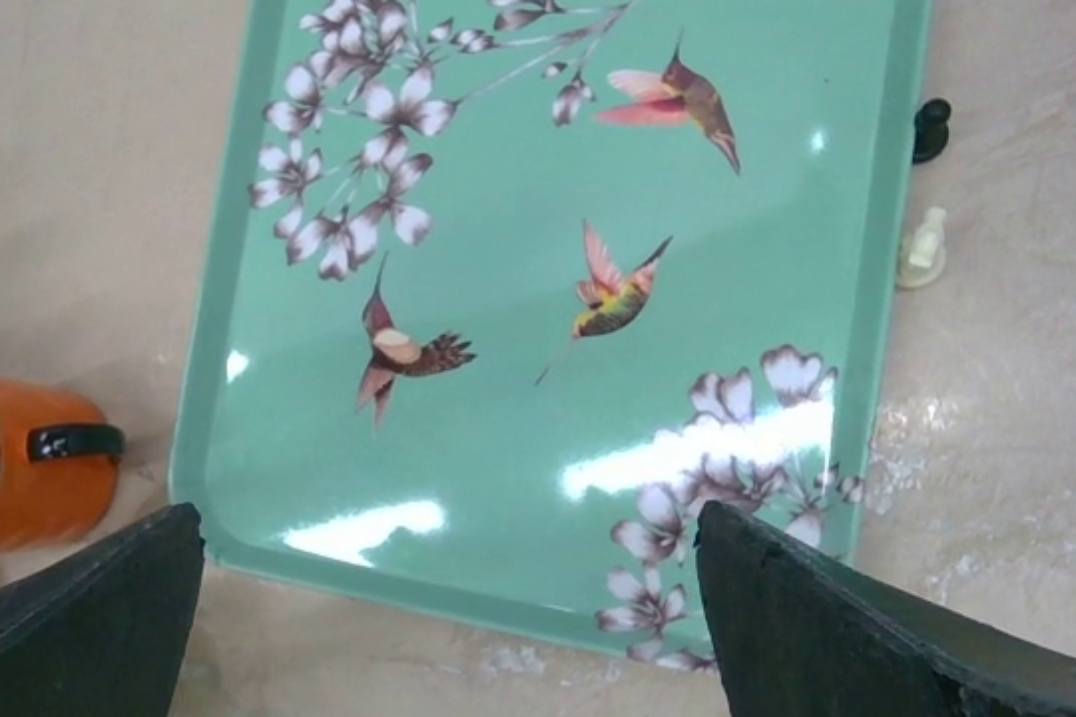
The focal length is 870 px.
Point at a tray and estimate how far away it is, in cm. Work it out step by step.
Pixel: (455, 162)
Edges: (215, 215), (890, 311)
Apparent size = sqrt((890 - 215)^2 + (311 - 215)^2) = 682 px
Physical size: about 30.9 cm
Depth = focal length * physical size / apparent size = 870 * 30.9 / 682 = 39.4 cm
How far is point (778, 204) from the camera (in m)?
0.36
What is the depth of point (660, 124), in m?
0.38
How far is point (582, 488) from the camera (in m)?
0.38
